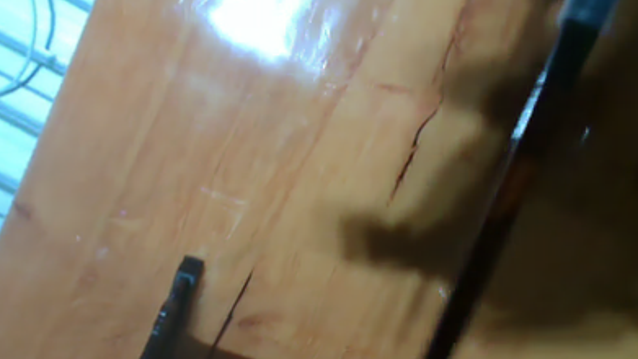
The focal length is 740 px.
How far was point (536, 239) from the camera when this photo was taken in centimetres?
48.3

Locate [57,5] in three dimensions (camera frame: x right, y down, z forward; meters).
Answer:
(-0.166, -0.111, 0.466)

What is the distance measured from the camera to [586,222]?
1.573 ft

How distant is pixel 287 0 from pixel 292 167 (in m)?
0.103

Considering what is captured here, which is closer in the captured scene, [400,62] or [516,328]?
[400,62]

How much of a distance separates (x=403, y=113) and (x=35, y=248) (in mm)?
264

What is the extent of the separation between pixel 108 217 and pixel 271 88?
0.140 m

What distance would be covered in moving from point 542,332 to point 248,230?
0.668 ft

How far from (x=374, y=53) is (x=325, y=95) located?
3.9 centimetres

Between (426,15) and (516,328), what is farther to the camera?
(516,328)

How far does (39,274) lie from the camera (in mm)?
497

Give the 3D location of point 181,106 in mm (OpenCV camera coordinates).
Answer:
(-88, -47, 472)

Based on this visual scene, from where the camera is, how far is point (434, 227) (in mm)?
483

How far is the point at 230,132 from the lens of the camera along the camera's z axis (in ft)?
1.556

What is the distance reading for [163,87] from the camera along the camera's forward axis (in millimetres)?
470

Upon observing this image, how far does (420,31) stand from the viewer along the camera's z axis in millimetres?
460

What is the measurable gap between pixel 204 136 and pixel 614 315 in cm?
28.8

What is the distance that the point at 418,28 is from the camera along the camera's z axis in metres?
0.459

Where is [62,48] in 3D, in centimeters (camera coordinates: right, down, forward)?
(-16.5, -8.5, 47.1)

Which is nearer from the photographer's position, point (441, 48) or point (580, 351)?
point (441, 48)

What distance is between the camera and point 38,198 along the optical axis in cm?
48.6
